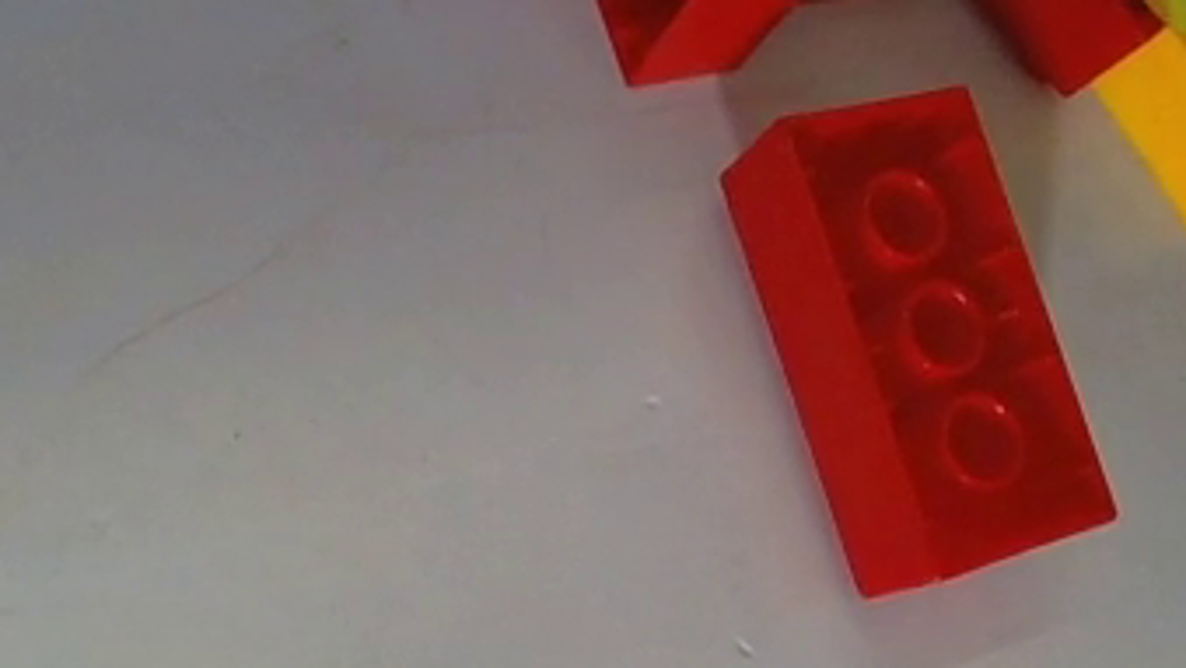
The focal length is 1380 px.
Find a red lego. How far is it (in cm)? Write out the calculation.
Pixel: (893, 285)
Endpoints: (837, 109), (991, 563)
Apparent span = sqrt((991 - 837)^2 + (563 - 109)^2) = 479 px
True span: about 6.3 cm
Distance = focal length * true span / apparent span = 1380 * 6.3 / 479 = 18.2 cm
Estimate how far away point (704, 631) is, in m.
0.187
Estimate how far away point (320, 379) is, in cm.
17.5
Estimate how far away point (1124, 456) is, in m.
0.217
